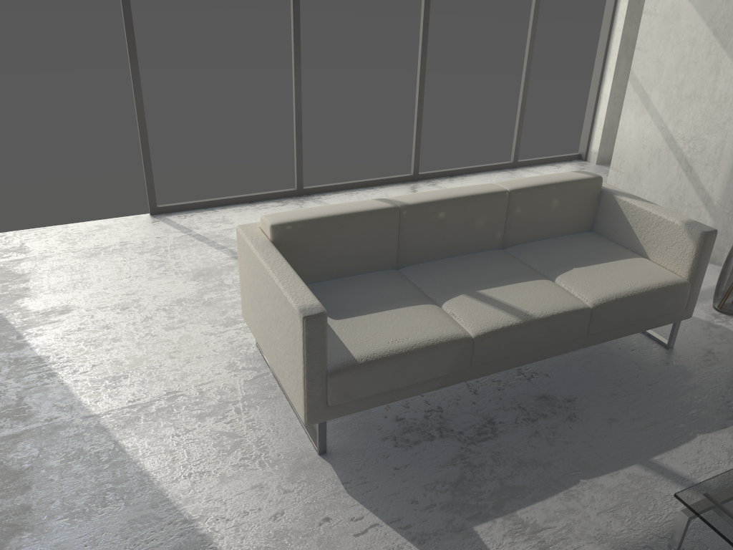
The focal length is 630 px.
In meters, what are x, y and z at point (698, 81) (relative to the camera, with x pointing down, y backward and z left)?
(-1.12, -3.70, -1.93)

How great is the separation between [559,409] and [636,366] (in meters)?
0.53

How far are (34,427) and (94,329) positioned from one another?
676mm

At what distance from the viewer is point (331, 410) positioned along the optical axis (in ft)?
7.14

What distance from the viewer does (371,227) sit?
264 centimetres

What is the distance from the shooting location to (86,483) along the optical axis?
2115 mm

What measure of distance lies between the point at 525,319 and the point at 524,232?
73 cm

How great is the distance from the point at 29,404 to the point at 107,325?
590mm

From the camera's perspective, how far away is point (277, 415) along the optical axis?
2.45 m

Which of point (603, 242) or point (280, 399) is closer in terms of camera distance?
point (280, 399)

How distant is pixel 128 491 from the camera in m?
2.09

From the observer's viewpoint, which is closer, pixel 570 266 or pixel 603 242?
pixel 570 266

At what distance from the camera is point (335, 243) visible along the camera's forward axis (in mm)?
2596

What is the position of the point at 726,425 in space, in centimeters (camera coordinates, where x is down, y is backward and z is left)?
(59, -247, -140)

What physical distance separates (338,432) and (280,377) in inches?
11.8

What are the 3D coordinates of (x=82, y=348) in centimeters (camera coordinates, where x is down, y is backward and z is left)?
(33, -282, 126)

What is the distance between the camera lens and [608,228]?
3.15m

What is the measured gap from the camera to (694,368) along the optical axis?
2814 millimetres

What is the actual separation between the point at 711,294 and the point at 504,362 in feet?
5.48

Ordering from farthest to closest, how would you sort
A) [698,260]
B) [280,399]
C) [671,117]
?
[671,117] > [698,260] > [280,399]

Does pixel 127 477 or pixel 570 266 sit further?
pixel 570 266

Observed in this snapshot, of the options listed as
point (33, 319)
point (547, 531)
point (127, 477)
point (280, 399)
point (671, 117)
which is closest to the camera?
point (547, 531)

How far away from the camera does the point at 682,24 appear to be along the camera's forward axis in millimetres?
3726
